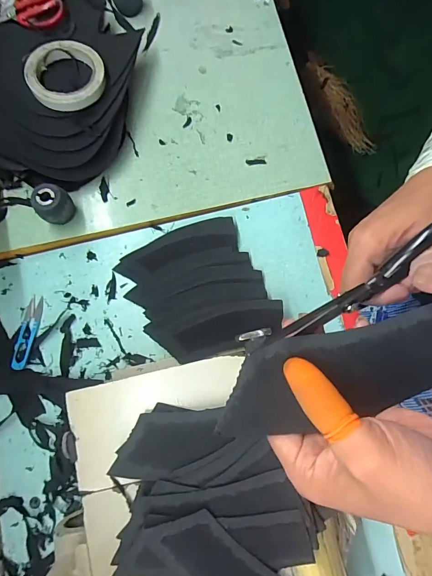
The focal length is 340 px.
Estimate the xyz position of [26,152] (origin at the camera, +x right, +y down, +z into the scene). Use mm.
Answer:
(-259, -185, 467)

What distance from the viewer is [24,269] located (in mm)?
499

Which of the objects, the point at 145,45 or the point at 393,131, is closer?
the point at 145,45

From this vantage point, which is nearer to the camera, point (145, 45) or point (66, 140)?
point (66, 140)

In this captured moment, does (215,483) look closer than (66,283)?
Yes

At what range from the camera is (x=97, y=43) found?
19.20 inches

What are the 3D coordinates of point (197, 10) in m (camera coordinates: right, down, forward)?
(-0.031, -0.457, 0.562)

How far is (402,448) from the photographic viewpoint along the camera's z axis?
162 mm

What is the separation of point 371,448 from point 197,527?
0.629 feet

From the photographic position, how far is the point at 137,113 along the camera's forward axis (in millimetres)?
524

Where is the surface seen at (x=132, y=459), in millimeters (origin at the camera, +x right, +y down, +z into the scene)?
(-74, 151, 299)

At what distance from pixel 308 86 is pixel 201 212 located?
92.6cm

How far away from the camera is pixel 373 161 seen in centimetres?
136.6

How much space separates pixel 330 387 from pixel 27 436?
44.5 cm

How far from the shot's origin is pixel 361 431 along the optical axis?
0.164 m

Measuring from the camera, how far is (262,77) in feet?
1.777

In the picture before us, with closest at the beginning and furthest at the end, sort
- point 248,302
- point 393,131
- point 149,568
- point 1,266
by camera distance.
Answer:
point 149,568
point 248,302
point 1,266
point 393,131

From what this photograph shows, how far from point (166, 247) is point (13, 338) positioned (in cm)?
25.1

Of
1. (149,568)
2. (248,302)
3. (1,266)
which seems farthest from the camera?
(1,266)

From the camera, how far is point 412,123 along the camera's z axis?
1358 millimetres

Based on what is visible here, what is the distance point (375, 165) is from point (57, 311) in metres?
1.349

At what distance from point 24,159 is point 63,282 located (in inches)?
6.87

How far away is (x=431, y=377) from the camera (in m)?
0.220
